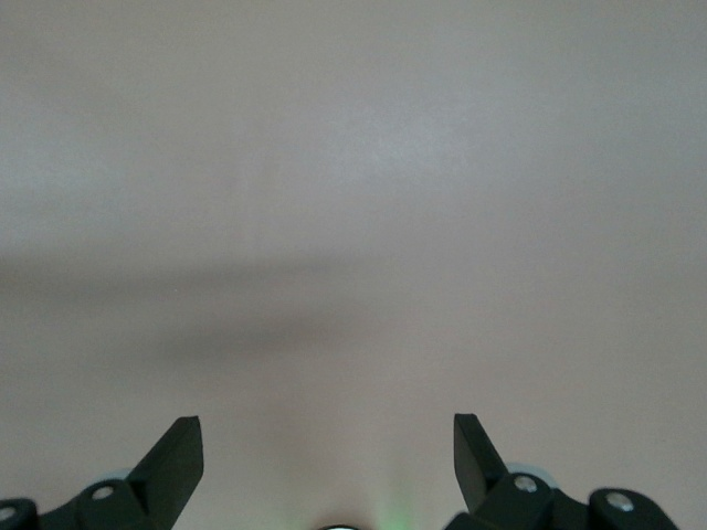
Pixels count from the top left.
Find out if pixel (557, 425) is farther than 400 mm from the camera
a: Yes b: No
a
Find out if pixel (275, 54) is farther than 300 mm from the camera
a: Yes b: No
a
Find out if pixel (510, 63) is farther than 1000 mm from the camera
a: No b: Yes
a
